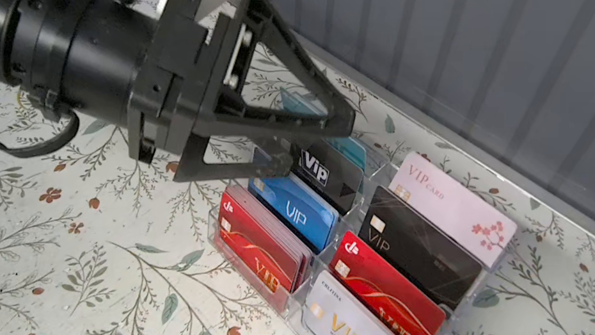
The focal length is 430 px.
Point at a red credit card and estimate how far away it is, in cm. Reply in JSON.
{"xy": [409, 313], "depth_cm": 28.7}
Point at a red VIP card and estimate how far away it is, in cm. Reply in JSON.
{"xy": [256, 233], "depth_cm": 32.7}
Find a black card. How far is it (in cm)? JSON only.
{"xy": [435, 262], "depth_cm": 29.0}
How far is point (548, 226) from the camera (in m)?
0.424
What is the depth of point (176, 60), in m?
0.187
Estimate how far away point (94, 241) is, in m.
0.361
